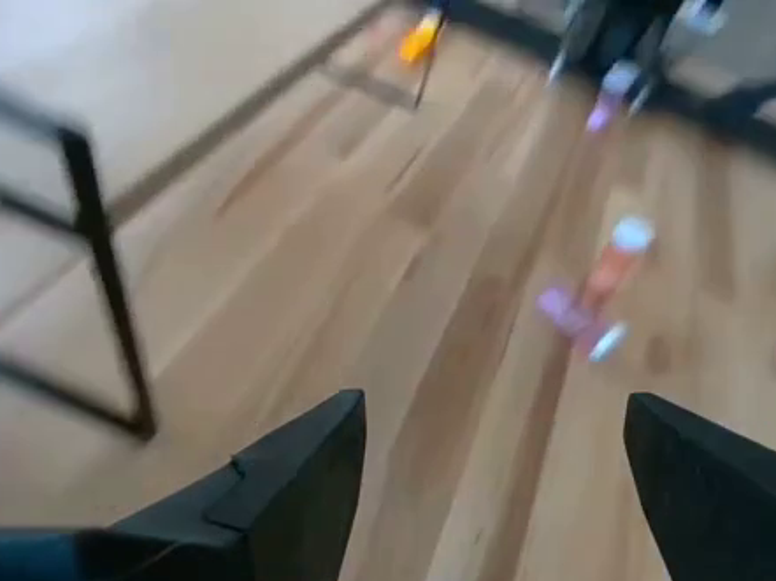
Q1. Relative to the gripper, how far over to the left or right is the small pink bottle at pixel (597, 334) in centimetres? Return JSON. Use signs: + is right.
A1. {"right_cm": 9.6}

